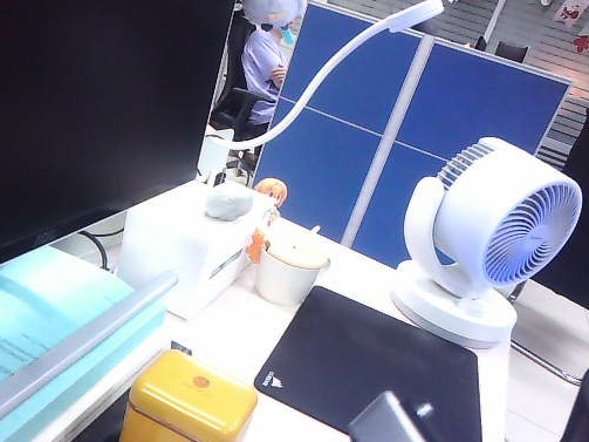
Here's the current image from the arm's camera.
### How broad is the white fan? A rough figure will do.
22 cm

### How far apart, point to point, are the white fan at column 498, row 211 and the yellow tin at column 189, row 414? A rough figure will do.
57 cm

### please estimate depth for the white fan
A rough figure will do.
75 cm

